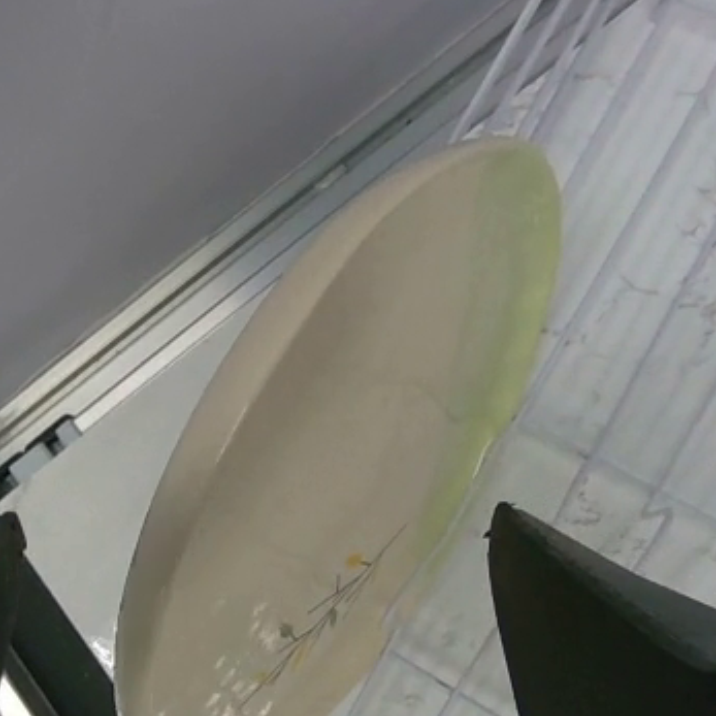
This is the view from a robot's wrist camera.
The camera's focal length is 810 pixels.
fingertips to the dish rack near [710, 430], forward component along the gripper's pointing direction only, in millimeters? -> Approximately 135 mm.
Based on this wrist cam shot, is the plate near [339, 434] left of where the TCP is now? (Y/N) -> N
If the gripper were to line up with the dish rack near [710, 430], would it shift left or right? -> Right, I think.
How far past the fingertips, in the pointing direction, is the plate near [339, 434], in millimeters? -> Approx. 51 mm.
